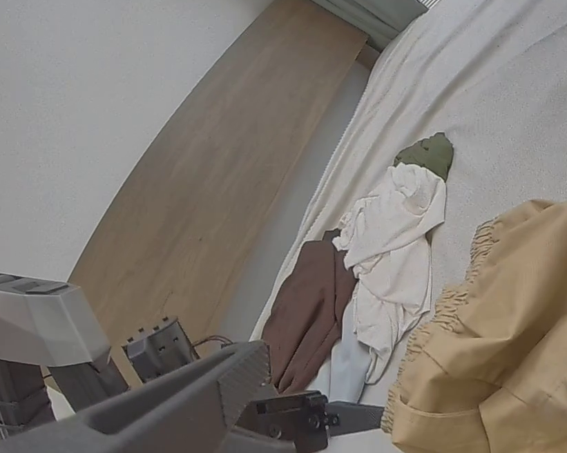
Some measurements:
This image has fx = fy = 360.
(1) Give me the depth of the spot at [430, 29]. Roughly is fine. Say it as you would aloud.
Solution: Eighty-seven centimetres.
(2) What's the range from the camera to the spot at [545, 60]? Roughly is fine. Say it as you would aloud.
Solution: Thirty-three centimetres.
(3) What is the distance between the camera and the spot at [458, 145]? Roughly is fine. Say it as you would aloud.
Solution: Forty-six centimetres.
